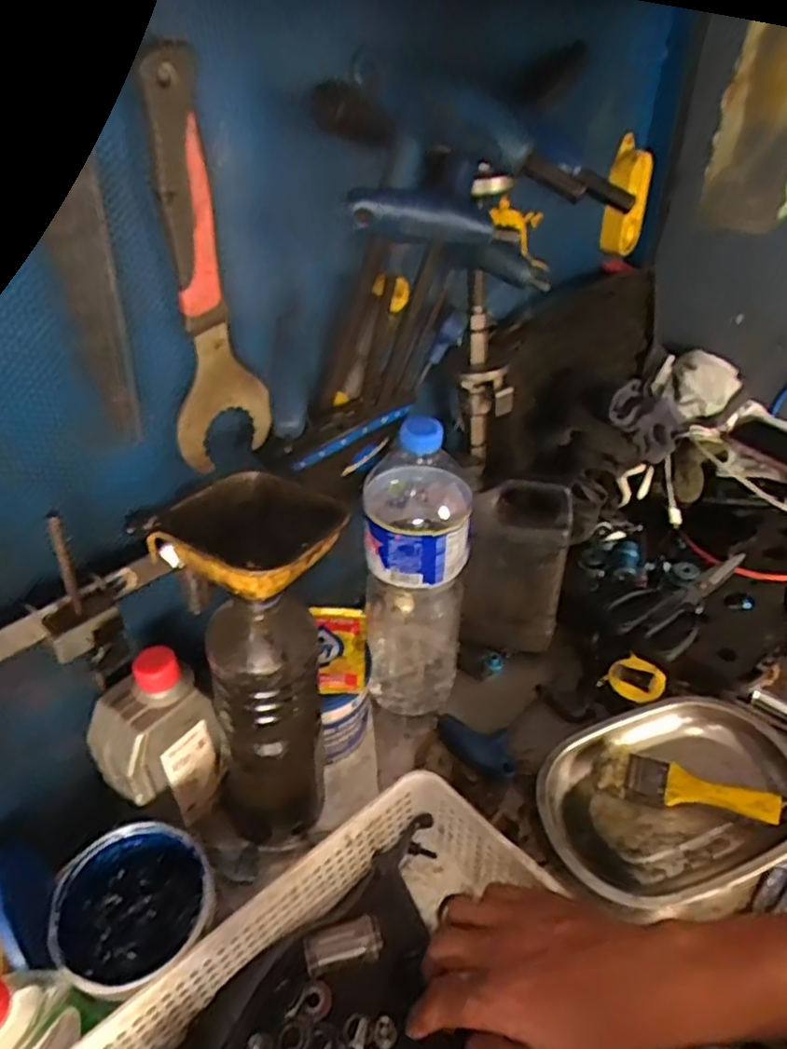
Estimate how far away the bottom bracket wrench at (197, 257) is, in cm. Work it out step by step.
Edge pixels: (164, 40), (211, 473)
Physical size parallel to the image plane ≈ 27.1 cm
Size in pixels = √((211 − 164)² + (473 − 40)²) = 436 px
Focal length ≈ 700 px
Depth = focal length × physical size / size in pixels = 700 × 27.1 / 436 = 43.5 cm
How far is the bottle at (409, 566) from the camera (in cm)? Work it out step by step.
Edge pixels: (415, 415), (415, 717)
Physical size parallel to the image plane ≈ 26.6 cm
Size in pixels = 717 − 415 = 302 px
Depth = focal length × physical size / size in pixels = 700 × 26.6 / 302 = 61.7 cm
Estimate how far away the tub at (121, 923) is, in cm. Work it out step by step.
Edge pixels: (58, 971), (202, 847)
Physical size parallel to the image plane ≈ 13.2 cm
Size in pixels = √((202 − 58)² + (971 − 847)²) = 190 px
Depth = focal length × physical size / size in pixels = 700 × 13.2 / 190 = 48.6 cm
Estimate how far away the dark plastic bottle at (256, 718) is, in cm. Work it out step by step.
Edge pixels: (257, 601), (280, 843)
Physical size parallel to the image plane ≈ 18.2 cm
Size in pixels = √((280 − 257)² + (843 − 601)²) = 243 px
Depth = focal length × physical size / size in pixels = 700 × 18.2 / 243 = 52.4 cm
